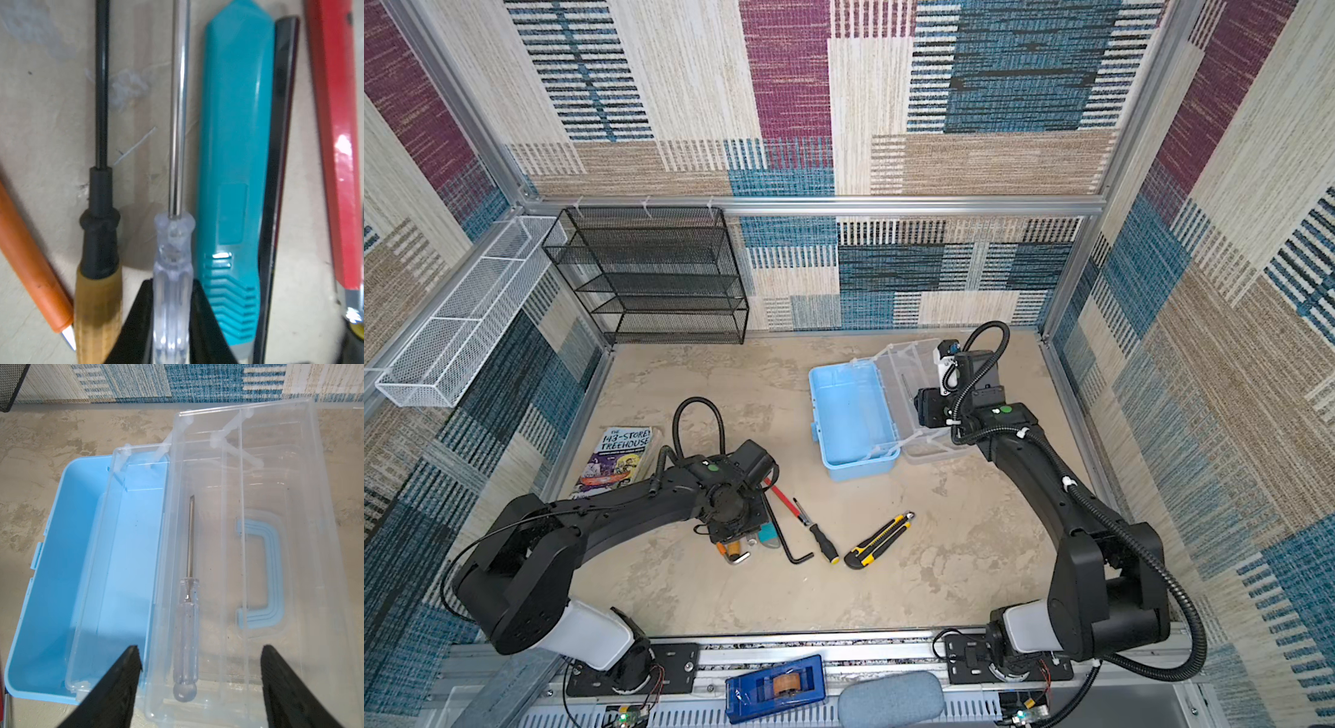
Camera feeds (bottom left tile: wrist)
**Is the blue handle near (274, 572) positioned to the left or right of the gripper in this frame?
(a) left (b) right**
b

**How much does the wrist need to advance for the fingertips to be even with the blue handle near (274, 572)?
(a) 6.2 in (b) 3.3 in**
a

